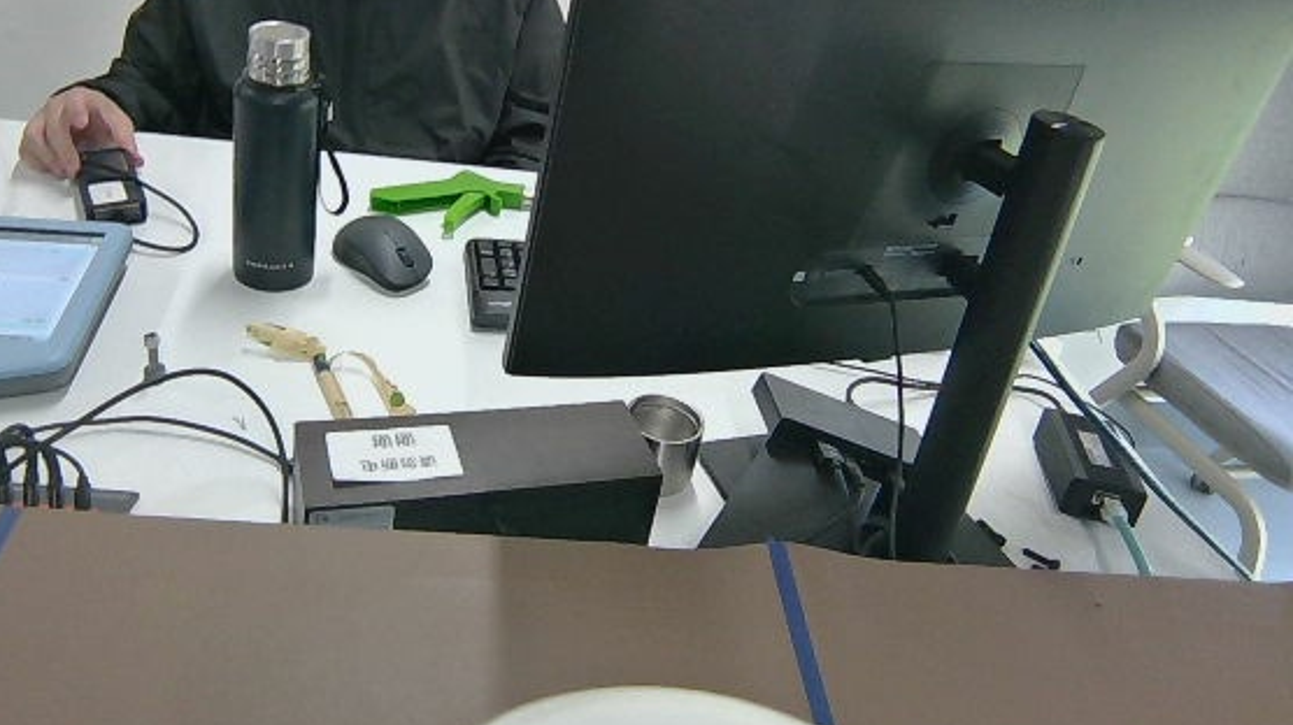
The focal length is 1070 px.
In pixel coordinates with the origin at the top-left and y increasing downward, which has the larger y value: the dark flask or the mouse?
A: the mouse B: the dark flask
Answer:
A
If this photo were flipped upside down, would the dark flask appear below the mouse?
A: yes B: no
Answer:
A
